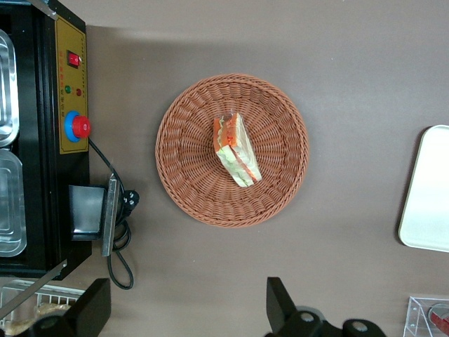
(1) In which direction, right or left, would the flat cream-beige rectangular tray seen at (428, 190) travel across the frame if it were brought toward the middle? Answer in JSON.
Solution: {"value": "left"}
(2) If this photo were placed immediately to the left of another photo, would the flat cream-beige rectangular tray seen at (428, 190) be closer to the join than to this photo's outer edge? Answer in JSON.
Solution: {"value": "yes"}
